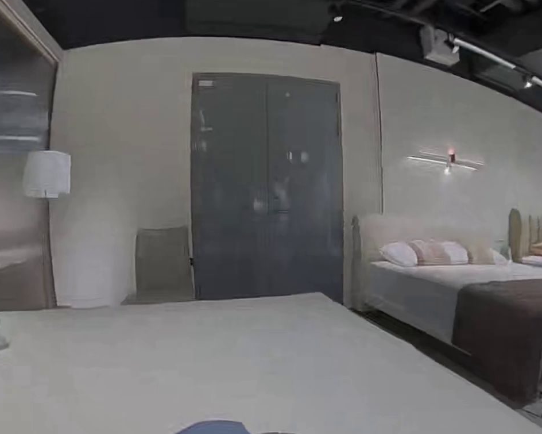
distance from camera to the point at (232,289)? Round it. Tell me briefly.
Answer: I'd estimate 2.9 metres.
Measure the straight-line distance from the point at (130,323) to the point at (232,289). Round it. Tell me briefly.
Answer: About 2.0 metres apart.
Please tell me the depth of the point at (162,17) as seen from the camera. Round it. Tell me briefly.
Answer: The point at (162,17) sits about 2.9 metres away.
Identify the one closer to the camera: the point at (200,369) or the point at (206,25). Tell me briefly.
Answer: It's the point at (200,369).
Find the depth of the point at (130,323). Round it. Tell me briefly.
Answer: 1.0 metres from the camera.
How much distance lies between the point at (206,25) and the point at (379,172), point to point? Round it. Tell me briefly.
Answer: Somewhere around 2.2 metres.
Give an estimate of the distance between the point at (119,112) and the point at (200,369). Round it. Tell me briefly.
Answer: Close to 2.8 metres.
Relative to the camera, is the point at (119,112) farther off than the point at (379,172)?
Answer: Nope.
